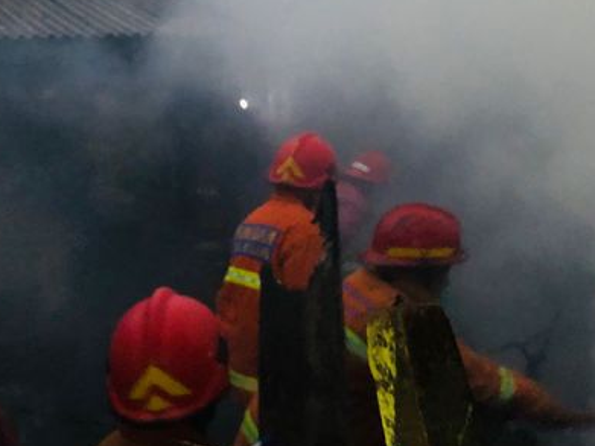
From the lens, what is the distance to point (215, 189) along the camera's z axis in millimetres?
8378

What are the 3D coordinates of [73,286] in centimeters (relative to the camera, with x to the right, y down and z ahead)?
(-207, 59, 762)

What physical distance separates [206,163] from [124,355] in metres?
5.65

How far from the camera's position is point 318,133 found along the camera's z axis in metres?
8.38

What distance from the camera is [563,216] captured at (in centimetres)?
654

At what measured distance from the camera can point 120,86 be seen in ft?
24.3

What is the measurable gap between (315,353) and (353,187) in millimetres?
5503

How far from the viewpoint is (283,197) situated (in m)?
5.95

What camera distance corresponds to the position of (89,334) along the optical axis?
7.69 metres

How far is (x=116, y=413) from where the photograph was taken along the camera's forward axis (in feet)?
8.91

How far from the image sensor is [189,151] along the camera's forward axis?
8157 millimetres

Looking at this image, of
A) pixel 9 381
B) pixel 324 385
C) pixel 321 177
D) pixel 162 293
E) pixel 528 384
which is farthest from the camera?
pixel 9 381

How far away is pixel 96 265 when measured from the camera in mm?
7740

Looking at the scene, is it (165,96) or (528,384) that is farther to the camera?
(165,96)

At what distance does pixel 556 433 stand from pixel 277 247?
6.89 ft

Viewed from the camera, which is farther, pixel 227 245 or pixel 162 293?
pixel 227 245

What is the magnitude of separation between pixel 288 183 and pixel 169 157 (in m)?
2.37

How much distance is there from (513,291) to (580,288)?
61cm

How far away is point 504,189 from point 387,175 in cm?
105

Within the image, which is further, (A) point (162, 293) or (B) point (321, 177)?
(B) point (321, 177)

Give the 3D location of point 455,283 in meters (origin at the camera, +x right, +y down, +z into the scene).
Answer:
(1.32, 0.51, 7.04)

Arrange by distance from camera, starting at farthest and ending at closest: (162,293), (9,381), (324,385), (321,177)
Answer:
(9,381)
(321,177)
(162,293)
(324,385)

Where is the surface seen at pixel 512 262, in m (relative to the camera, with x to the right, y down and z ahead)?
(1.75, 0.33, 6.93)
